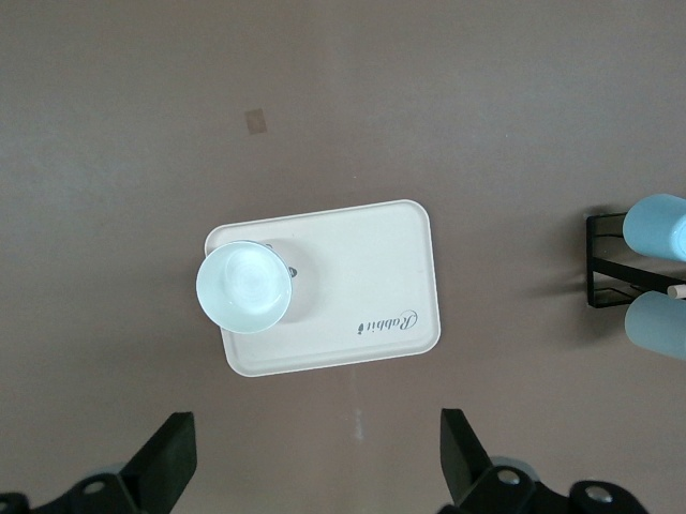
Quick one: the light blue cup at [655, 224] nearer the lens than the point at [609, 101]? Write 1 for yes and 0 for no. 1
